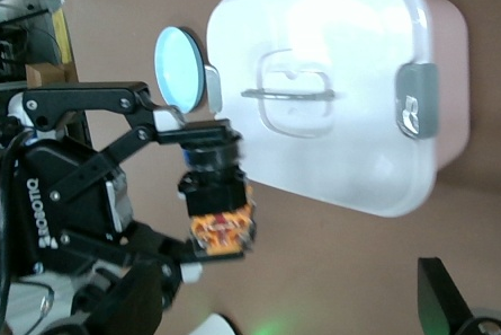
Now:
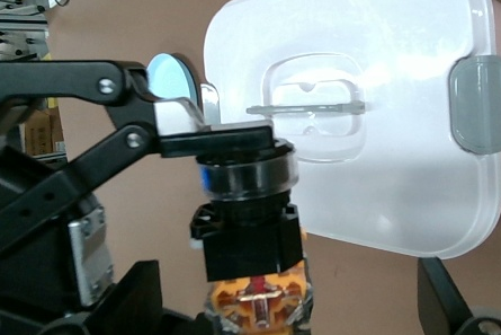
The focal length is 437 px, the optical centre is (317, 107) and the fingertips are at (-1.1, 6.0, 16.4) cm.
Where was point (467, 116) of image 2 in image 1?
[407, 110]
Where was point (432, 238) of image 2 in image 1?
[382, 200]
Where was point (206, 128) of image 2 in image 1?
[186, 126]
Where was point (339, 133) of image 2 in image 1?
[315, 115]
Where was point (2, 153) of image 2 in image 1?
[62, 140]
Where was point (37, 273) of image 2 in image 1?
[89, 212]
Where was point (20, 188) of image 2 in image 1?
[77, 163]
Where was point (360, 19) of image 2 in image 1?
[331, 25]
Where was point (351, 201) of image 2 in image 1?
[324, 169]
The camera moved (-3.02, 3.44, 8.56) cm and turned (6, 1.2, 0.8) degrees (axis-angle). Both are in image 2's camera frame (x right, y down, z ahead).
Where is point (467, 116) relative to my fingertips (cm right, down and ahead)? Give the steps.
Same point in image 1: (407, 110)
Lens distortion: small
With the camera's turn undone = (407, 110) rotated by (-6, -1.2, -0.8) degrees = (398, 155)
Parallax in x = 398 - 467 = -69 px
Pixels from centre = 398 - 317 = 81 px
Depth = (focal length * move right - pixels from centre * move ahead) / parallax = (437 * (-3.02) - 81 * 8.56) / (-69) = (-1319.74 - 693.36) / (-69) = -2013.1 / (-69) = 29.2 cm
Right of the camera = (x - centre x) * depth / focal length = (467 - 317) * 29.2 / 437 = 10.0 cm
Down from the camera = (y - centre y) * depth / focal length = (116 - 107) * 29.2 / 437 = 0.6 cm
Offset = (right, down, depth) - fingertips = (10.0, 0.6, 29.2) - (-1.1, 6.0, 16.4) = (11.1, -5.4, 12.8) cm
If I closed now, would that point be between the fingertips? no
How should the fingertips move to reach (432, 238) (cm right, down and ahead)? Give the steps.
Same point in image 1: (382, 200)
Lens distortion: small
With the camera's turn undone = (382, 200) rotated by (-6, -1.2, -0.8) degrees = (376, 248)
Parallax in x = 376 - 432 = -56 px
Pixels from centre = 376 - 317 = 59 px
Depth = (focal length * move right - pixels from centre * move ahead) / parallax = (437 * (-3.02) - 59 * 8.56) / (-56) = (-1319.74 - 505.04) / (-56) = -1824.78 / (-56) = 32.6 cm
Right of the camera = (x - centre x) * depth / focal length = (432 - 317) * 32.6 / 437 = 8.6 cm
Down from the camera = (y - centre y) * depth / focal length = (238 - 107) * 32.6 / 437 = 9.8 cm
Offset = (right, down, depth) - fingertips = (8.6, 9.8, 32.6) - (-1.1, 6.0, 16.4) = (9.7, 3.8, 16.2) cm
If I closed now, would that point be between the fingertips? no
